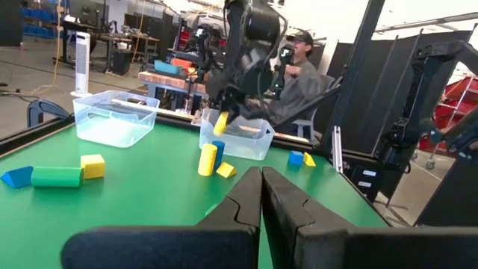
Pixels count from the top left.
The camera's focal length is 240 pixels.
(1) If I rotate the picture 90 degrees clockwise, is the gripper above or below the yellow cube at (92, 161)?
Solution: below
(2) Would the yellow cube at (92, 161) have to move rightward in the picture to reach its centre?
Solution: yes
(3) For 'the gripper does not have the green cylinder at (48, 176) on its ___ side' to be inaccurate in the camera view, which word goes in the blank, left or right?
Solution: left
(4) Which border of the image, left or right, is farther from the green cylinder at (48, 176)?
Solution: right
